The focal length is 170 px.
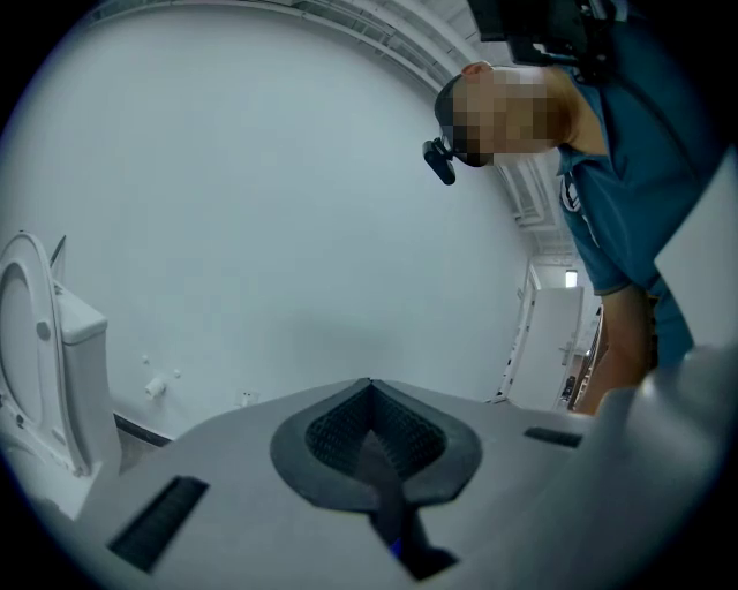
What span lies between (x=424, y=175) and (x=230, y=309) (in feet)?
3.88

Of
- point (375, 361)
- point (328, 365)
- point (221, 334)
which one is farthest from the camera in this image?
point (375, 361)

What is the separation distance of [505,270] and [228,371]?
2261mm

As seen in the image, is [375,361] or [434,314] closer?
[375,361]

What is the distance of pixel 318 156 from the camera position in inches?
24.02

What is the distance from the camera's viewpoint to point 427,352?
101.9 cm

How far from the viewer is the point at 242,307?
545mm

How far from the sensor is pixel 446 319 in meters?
1.08

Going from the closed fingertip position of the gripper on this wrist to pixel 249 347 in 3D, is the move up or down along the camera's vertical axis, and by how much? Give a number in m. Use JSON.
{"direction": "down", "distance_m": 0.142}

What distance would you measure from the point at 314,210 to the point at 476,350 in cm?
161.2

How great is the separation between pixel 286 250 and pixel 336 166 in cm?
43.1

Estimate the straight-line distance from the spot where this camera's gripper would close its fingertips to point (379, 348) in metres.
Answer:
0.76

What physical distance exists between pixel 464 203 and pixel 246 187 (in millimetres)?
1313

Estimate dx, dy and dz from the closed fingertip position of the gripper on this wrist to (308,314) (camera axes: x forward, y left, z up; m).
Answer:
(0.554, 0.246, -0.021)

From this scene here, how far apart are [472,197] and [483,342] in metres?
1.26

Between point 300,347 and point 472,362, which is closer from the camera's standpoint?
point 300,347

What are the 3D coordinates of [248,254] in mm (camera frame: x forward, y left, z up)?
(540, 427, 147)

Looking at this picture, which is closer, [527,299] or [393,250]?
[393,250]

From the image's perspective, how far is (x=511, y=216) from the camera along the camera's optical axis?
157.6cm

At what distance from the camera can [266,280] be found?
22.84 inches

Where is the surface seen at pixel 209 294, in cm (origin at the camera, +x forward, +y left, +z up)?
(48.3, 55.6, 0.3)

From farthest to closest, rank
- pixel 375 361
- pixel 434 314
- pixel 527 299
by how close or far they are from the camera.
pixel 527 299 > pixel 434 314 > pixel 375 361

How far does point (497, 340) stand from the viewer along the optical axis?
159.1cm

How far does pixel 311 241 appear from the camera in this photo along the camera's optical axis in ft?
2.12

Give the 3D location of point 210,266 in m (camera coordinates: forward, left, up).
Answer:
(0.478, 0.549, 0.099)

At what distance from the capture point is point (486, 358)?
1.50 m

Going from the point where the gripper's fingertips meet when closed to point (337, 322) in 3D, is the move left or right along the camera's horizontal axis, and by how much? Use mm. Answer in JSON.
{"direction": "left", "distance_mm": 141}
